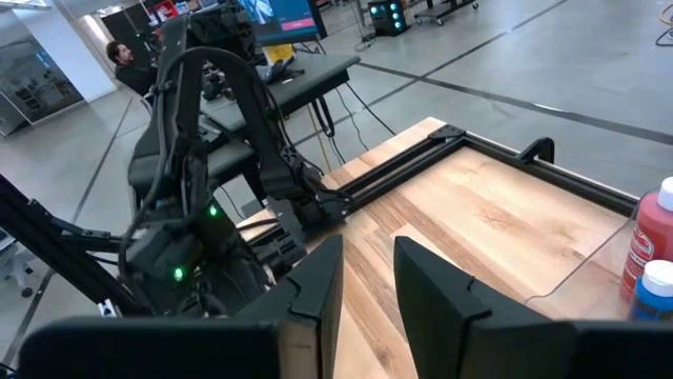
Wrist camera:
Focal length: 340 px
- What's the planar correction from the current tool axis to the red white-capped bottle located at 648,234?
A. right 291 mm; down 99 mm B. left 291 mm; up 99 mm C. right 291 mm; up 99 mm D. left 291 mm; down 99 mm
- A
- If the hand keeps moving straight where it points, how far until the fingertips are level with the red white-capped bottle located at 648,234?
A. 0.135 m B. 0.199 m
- B
